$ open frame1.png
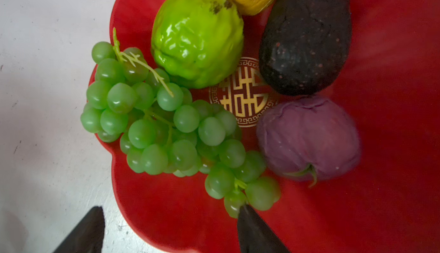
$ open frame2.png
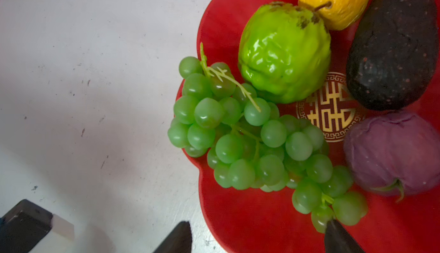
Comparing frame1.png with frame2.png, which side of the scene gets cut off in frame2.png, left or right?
right
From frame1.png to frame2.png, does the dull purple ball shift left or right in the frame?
right
